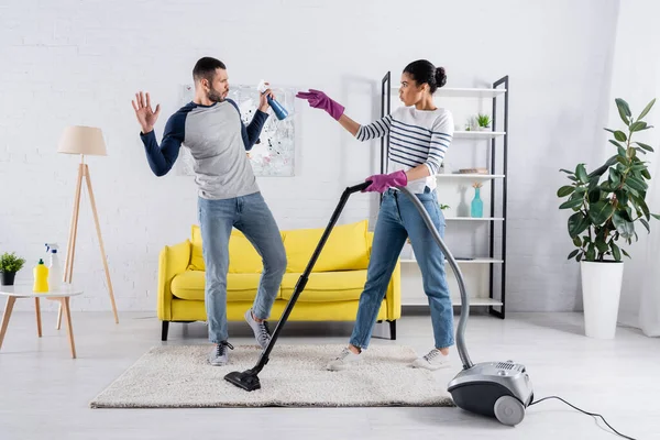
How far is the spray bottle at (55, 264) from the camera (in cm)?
331.8
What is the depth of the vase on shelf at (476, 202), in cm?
477.3
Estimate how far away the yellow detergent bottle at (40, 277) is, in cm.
321.0
